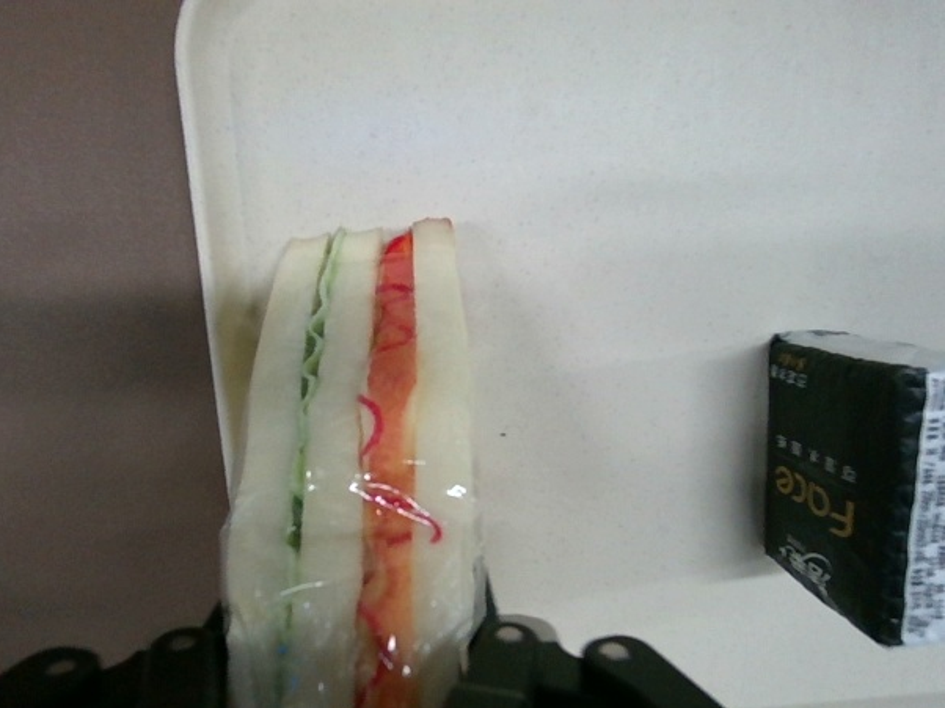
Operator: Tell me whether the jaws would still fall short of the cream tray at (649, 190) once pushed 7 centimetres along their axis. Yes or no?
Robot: No.
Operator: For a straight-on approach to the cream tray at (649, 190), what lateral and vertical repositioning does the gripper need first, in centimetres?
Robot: 7.1 centimetres to the right, then 10.5 centimetres up.
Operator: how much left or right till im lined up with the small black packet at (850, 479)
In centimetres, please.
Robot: 11.6 centimetres to the right.
